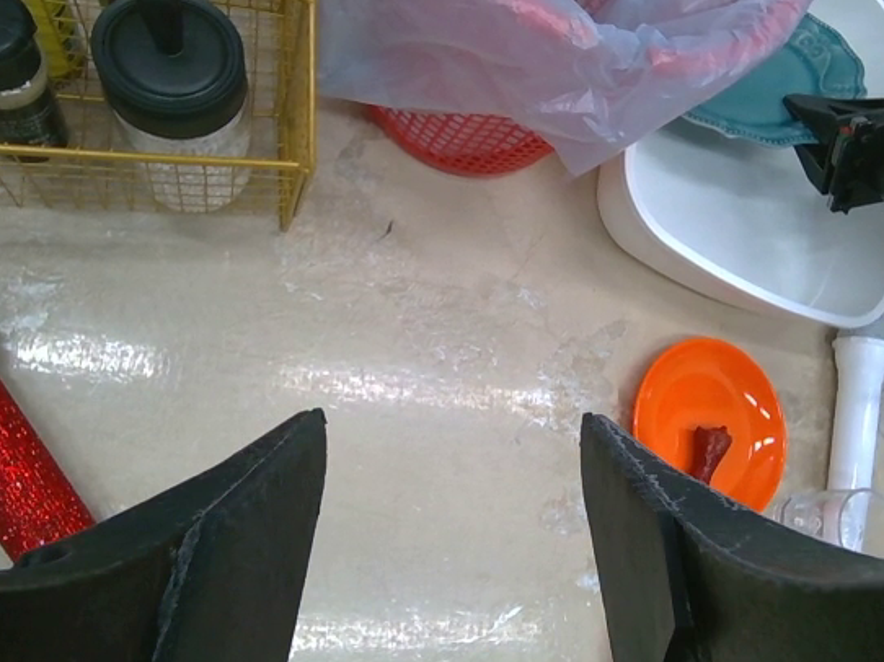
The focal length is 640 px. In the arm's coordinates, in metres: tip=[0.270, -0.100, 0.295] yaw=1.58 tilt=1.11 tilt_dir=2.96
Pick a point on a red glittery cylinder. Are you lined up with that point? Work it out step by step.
Red glittery cylinder: pixel (7, 472)
Where the gripper would land, going straight down: (309, 453)
Error right in the picture ≈ -0.152 m
Error up in the picture ≈ -0.012 m
Picture right, in the arm's axes = (cos(yaw), sin(yaw)) = (cos(1.58), sin(1.58)) = (-0.009, 1.000)
Picture up, in the arm's axes = (-sin(yaw), cos(yaw)) = (-1.000, -0.009)
Move = error right × picture right + error up × picture up = -0.152 × (-0.009, 1.000) + (-0.012) × (-1.000, -0.009) = (0.013, -0.152) m
Goal = tip + move = (0.270, -0.100) + (0.013, -0.152) = (0.283, -0.252) m
Length of the move = √(0.013² + (-0.152)²) = 0.153 m
Lined up (within 0.02 m)? 0.153 ≥ 0.02, so no
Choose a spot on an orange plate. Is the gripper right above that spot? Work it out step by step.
Orange plate: pixel (702, 385)
Where the gripper would land, going straight down: (309, 453)
Error right in the picture ≈ 0.310 m
Error up in the picture ≈ 0.057 m
Picture right, in the arm's axes = (cos(yaw), sin(yaw)) = (cos(1.58), sin(1.58)) = (-0.009, 1.000)
Picture up, in the arm's axes = (-sin(yaw), cos(yaw)) = (-1.000, -0.009)
Move = error right × picture right + error up × picture up = 0.310 × (-0.009, 1.000) + 0.057 × (-1.000, -0.009) = (-0.060, 0.309) m
Goal = tip + move = (0.270, -0.100) + (-0.060, 0.309) = (0.210, 0.209) m
Length of the move = √((-0.060)² + 0.309²) = 0.315 m
Lined up (within 0.02 m)? 0.315 ≥ 0.02, so no
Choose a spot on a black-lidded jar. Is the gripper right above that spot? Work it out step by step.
Black-lidded jar: pixel (4, 85)
Where the gripper would land, going straight down: (309, 453)
Error right in the picture ≈ -0.155 m
Error up in the picture ≈ 0.153 m
Picture right, in the arm's axes = (cos(yaw), sin(yaw)) = (cos(1.58), sin(1.58)) = (-0.009, 1.000)
Picture up, in the arm's axes = (-sin(yaw), cos(yaw)) = (-1.000, -0.009)
Move = error right × picture right + error up × picture up = -0.155 × (-0.009, 1.000) + 0.153 × (-1.000, -0.009) = (-0.152, -0.156) m
Goal = tip + move = (0.270, -0.100) + (-0.152, -0.156) = (0.118, -0.256) m
Length of the move = √((-0.152)² + (-0.156)²) = 0.218 m
Lined up (within 0.02 m)? 0.218 ≥ 0.02, so no
